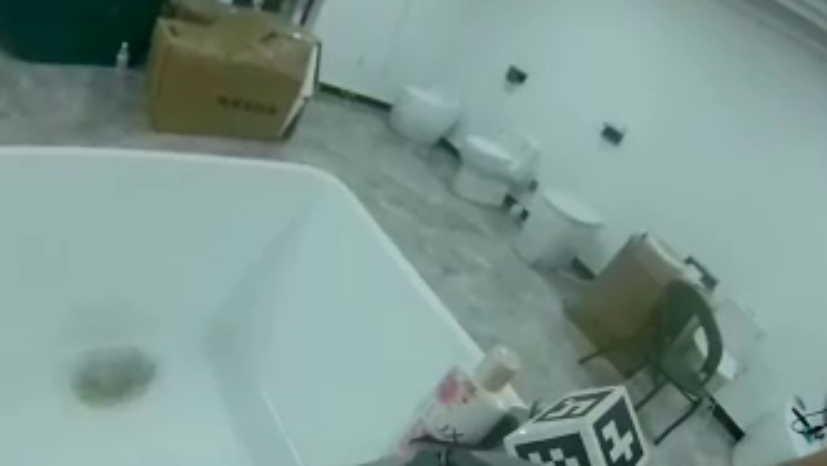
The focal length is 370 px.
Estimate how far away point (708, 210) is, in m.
2.41
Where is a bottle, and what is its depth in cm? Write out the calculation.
Pixel: (464, 402)
Endpoints: (437, 387), (489, 433)
Apparent size = √((489 - 437)² + (433 - 387)²) = 69 px
Actual size ≈ 6.3 cm
Depth = focal length · actual size / apparent size = 370 · 6.3 / 69 = 33.8 cm
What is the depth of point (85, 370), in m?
0.61
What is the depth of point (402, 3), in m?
3.27
